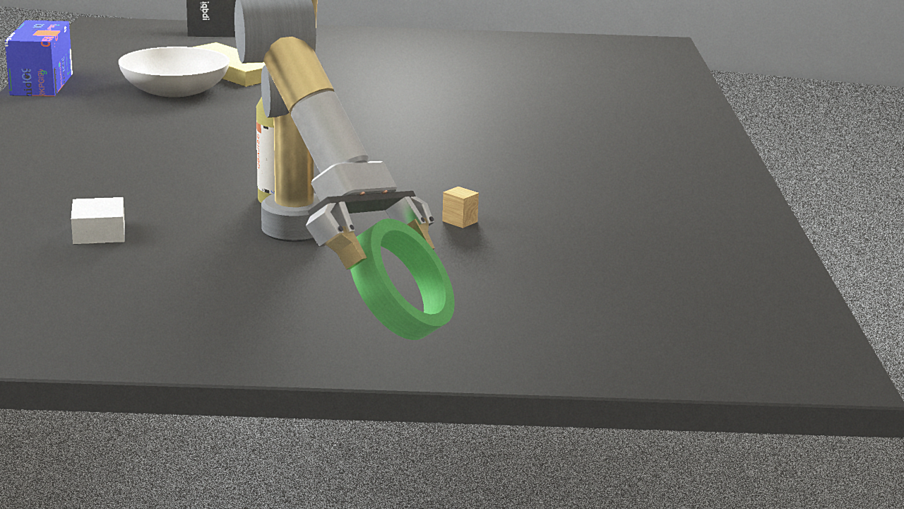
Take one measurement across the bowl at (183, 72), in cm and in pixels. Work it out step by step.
True span ≈ 13.9 cm
Edge pixels: (122, 72), (225, 72)
Span in the image = 225 − 122 = 103 px
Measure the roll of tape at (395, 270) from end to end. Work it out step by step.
True span ≈ 9.4 cm
Edge pixels: (368, 229), (435, 330)
Span in the image = √((435 − 368)² + (330 − 229)²) = 121 px
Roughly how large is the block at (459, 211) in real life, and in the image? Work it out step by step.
True span ≈ 4.3 cm
Edge pixels: (459, 226), (461, 187)
Span in the image = √((461 − 459)² + (226 − 187)²) = 39 px
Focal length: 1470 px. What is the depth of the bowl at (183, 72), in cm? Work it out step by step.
Depth = focal length × true span ÷ span in the image = 1470 × 13.9 ÷ 103 = 198.4 cm
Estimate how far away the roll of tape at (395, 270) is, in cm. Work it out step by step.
Depth = focal length × true span ÷ span in the image = 1470 × 9.4 ÷ 121 = 114.2 cm
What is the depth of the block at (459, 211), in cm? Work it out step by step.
Depth = focal length × true span ÷ span in the image = 1470 × 4.3 ÷ 39 = 162.1 cm
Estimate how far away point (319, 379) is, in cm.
126.4
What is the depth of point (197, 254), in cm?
151.3
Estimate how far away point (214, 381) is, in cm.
125.6
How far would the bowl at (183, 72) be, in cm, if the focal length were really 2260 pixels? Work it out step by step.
Depth = focal length × true span ÷ span in the image = 2260 × 13.9 ÷ 103 = 305.0 cm
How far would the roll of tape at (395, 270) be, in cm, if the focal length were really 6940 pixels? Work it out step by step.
Depth = focal length × true span ÷ span in the image = 6940 × 9.4 ÷ 121 = 539.1 cm
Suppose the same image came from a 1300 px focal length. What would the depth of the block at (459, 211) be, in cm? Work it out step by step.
Depth = focal length × true span ÷ span in the image = 1300 × 4.3 ÷ 39 = 143.3 cm
